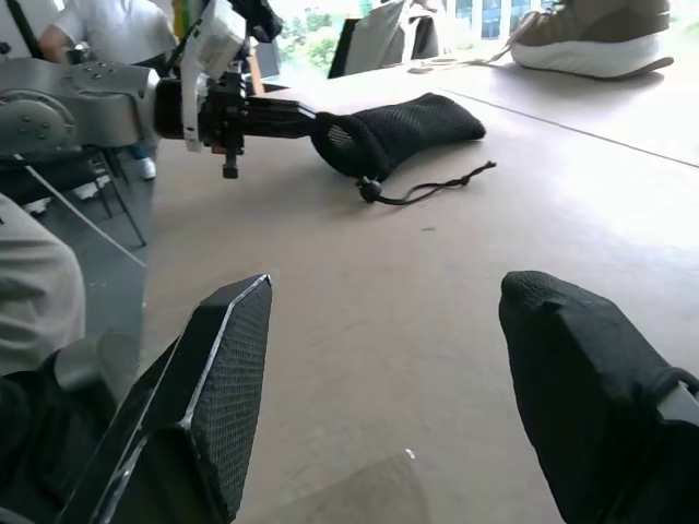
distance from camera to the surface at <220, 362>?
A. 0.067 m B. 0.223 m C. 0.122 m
A. 0.067 m

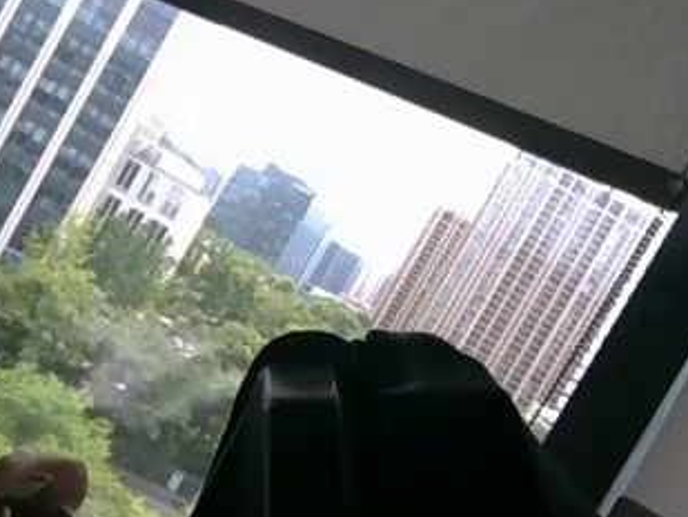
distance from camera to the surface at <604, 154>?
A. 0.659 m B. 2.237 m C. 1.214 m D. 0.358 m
A. 0.659 m

